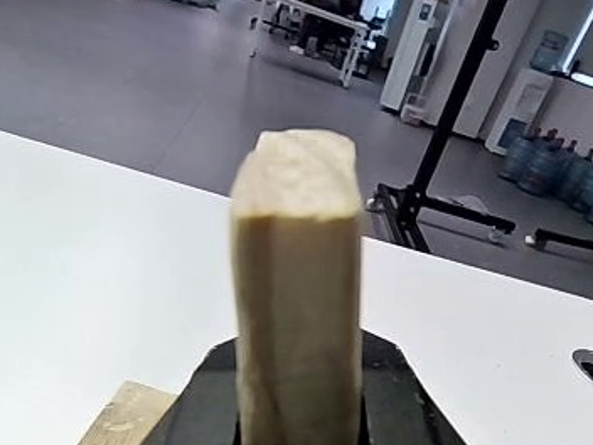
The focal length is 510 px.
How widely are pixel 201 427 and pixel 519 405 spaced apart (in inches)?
10.98

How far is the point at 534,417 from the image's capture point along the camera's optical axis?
27.7cm

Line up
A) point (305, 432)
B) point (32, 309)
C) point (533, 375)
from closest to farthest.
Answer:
1. point (305, 432)
2. point (32, 309)
3. point (533, 375)

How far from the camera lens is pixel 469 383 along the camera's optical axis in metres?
0.289

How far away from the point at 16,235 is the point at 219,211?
5.71 inches

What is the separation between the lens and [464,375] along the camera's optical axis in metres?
0.295

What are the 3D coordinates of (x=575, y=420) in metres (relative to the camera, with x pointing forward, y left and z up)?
(0.285, -0.166, -0.117)

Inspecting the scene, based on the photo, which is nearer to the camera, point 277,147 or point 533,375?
point 277,147

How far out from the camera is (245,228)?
2.06 inches

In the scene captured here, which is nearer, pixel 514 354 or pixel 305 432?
pixel 305 432

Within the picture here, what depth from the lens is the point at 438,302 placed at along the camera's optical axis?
37.2 cm

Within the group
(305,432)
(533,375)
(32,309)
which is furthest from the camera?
(533,375)

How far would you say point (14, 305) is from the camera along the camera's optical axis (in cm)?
24.4

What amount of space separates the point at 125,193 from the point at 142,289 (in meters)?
0.122

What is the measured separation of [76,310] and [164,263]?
6.8cm

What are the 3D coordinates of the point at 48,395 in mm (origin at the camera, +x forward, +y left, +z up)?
(201, 99, -69)

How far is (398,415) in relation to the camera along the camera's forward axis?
60mm

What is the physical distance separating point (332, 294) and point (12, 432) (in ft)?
0.596

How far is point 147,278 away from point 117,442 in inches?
5.19

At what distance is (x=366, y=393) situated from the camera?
6.3 centimetres

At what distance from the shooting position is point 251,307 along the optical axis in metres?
0.053

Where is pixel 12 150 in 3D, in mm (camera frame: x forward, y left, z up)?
(393, 206, 50)

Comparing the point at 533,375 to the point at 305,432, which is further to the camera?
the point at 533,375
